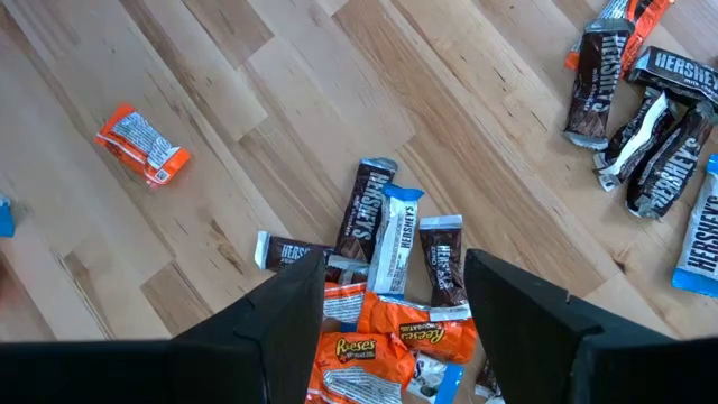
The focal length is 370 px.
Before grasping the orange wrapper near 444,338, what lateral and vertical alignment move is needed (mm)? Just the number. Positive means right and down.
Answer: 45, 125
What's the approach-axis offset to the orange wrapper near 444,338 from the fingertips (mm)? Just the number.
Answer: 113
